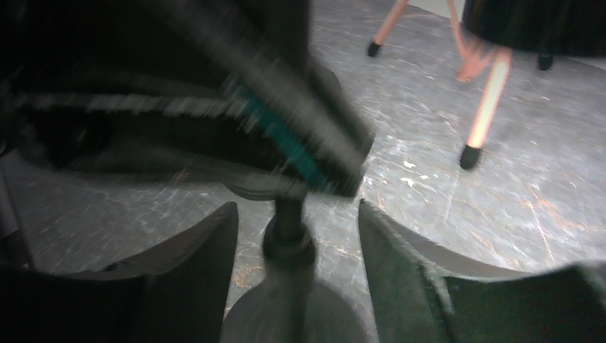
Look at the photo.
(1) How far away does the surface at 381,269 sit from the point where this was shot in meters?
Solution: About 0.108 meters
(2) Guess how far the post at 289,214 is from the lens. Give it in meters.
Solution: About 0.115 meters
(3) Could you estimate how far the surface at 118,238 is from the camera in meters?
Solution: About 0.302 meters
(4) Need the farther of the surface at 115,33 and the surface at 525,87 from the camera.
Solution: The surface at 525,87
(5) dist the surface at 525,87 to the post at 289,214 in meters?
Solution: About 0.462 meters
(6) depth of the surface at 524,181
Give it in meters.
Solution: About 0.323 meters
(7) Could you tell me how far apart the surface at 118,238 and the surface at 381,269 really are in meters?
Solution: About 0.287 meters
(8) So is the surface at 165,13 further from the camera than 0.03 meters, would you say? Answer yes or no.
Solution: Yes
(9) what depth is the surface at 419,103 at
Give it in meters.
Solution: About 0.410 meters
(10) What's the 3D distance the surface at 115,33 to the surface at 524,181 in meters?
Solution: About 0.379 meters
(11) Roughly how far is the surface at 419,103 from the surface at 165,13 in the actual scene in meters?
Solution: About 0.397 meters
